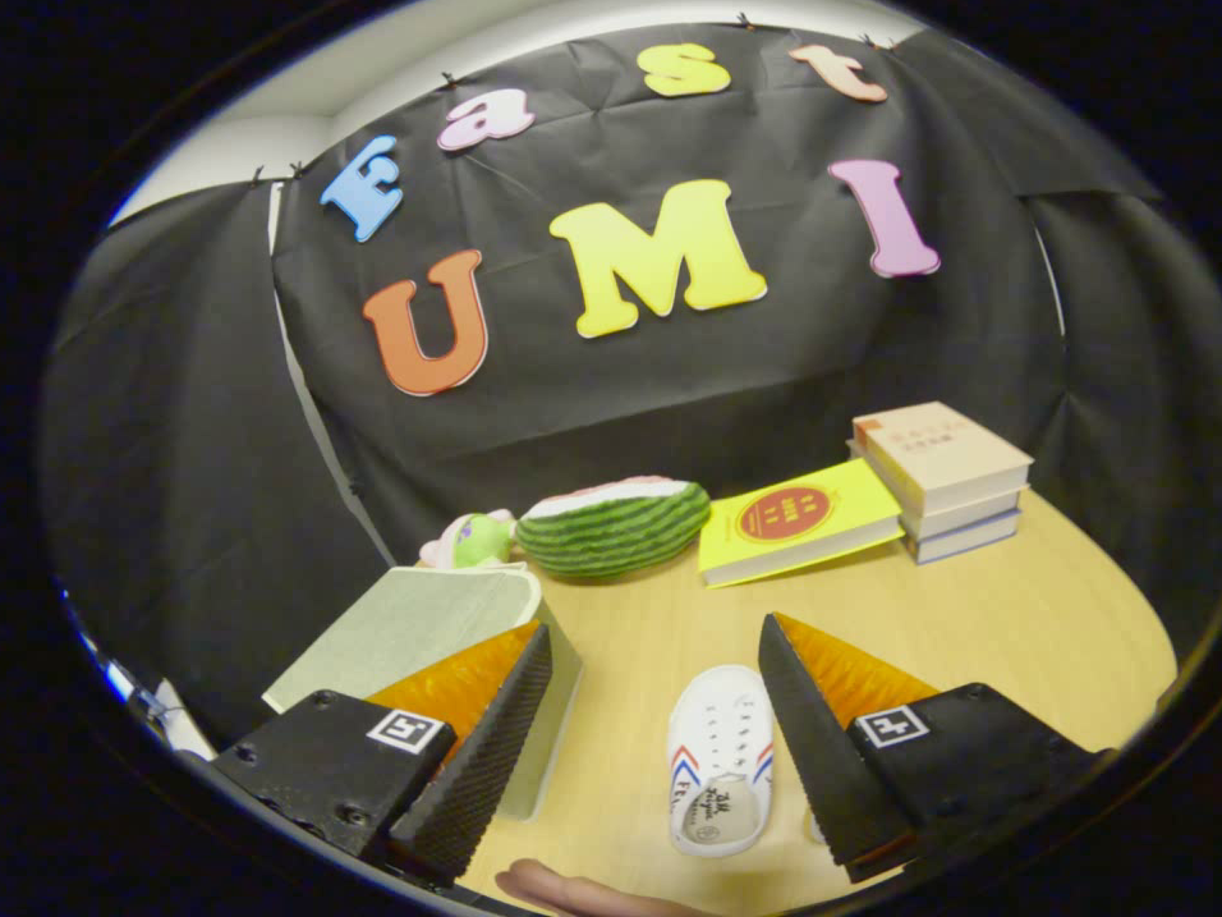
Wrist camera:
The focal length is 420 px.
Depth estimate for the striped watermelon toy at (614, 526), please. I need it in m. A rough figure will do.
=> 0.57 meters
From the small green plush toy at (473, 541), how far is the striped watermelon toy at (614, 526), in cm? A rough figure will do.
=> 26 centimeters
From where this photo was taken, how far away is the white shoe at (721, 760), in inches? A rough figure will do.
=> 9 inches
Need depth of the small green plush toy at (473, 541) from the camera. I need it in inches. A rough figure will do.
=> 25 inches
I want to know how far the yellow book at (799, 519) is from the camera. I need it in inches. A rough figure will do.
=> 22 inches
